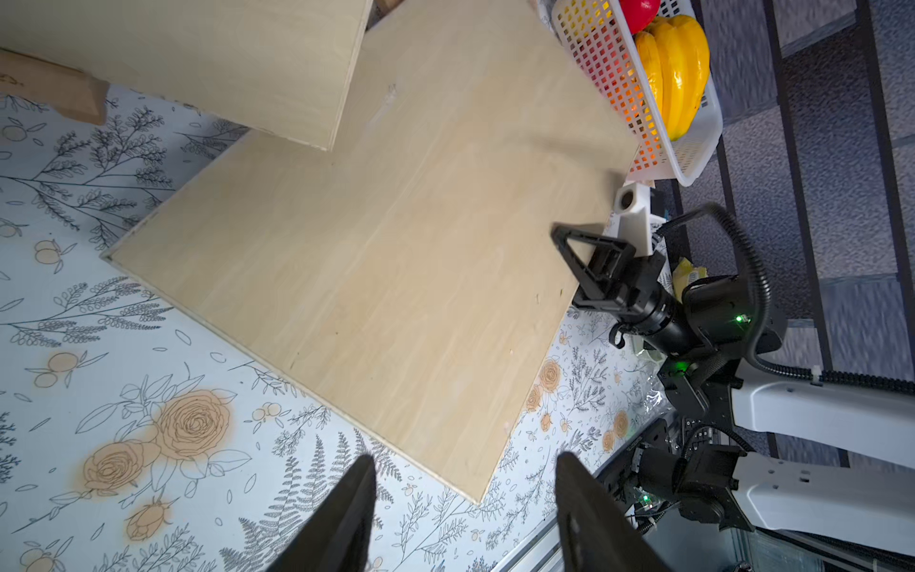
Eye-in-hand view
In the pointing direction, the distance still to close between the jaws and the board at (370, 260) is 16cm.
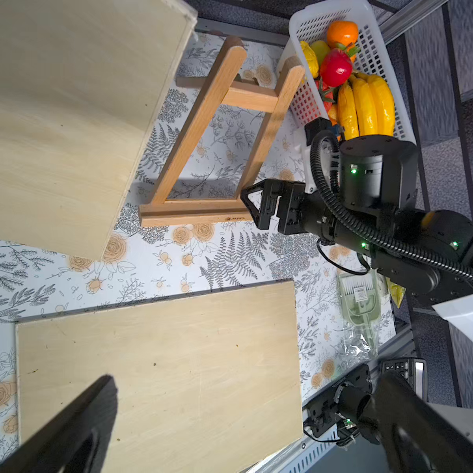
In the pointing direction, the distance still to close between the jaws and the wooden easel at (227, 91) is 23cm.
